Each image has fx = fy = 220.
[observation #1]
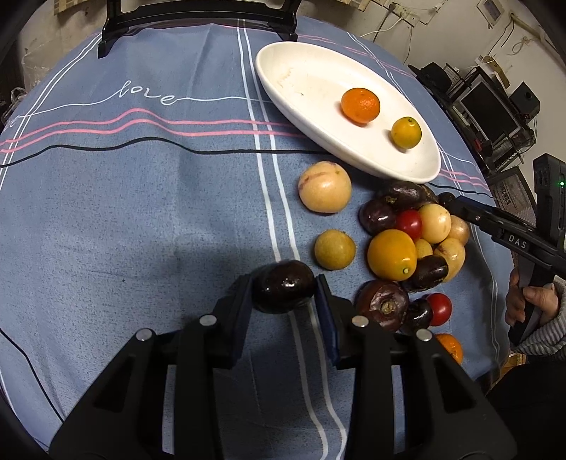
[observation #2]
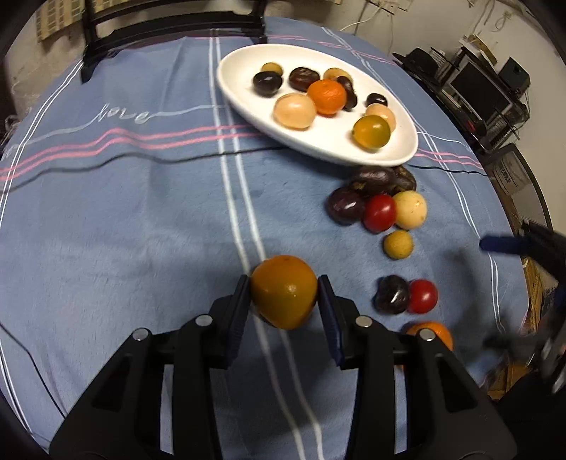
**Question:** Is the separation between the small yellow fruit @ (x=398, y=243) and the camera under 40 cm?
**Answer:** yes

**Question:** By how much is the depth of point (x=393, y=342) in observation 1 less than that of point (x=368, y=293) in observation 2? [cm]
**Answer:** 8.7

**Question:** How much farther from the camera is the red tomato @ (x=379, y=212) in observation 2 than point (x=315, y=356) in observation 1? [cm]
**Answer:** 4.5

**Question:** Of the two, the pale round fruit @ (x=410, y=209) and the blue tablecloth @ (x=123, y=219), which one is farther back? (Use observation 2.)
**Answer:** pale round fruit

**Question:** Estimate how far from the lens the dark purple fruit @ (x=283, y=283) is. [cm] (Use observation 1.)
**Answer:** 10.9

